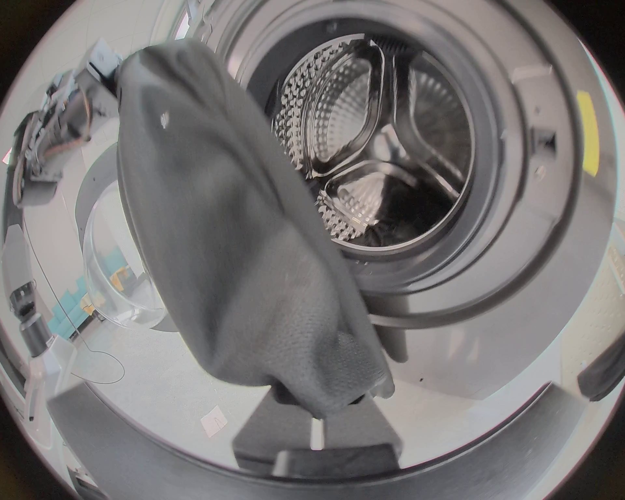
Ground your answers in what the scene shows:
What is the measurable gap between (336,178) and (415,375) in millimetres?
541

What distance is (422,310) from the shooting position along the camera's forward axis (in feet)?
0.59

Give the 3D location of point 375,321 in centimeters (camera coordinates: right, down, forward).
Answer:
(9.7, 11.1, 24.0)

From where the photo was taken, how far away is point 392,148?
332 millimetres

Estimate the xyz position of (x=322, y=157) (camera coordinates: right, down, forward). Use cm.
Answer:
(2.8, -28.0, 47.7)

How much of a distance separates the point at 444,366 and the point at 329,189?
1.731ft

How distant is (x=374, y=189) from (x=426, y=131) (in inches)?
7.85

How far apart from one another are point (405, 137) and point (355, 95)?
0.17 metres

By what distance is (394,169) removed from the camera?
1.196 ft

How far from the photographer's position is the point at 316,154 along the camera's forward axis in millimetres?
481

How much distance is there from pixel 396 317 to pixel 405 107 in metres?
0.41

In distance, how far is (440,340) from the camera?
176mm

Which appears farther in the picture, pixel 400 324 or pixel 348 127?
pixel 348 127

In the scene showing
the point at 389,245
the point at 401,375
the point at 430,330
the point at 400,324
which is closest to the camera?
the point at 430,330

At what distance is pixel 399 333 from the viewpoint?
8.65 inches

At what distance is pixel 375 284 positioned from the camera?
208mm

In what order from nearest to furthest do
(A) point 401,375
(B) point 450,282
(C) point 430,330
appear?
(B) point 450,282 → (C) point 430,330 → (A) point 401,375

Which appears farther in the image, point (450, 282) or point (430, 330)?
point (430, 330)

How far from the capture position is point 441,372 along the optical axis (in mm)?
208

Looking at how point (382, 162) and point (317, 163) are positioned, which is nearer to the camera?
point (382, 162)

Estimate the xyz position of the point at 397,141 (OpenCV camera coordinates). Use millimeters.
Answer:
(188, -241, 314)

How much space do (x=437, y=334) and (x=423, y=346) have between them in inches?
1.67

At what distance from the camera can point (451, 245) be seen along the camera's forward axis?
0.405ft
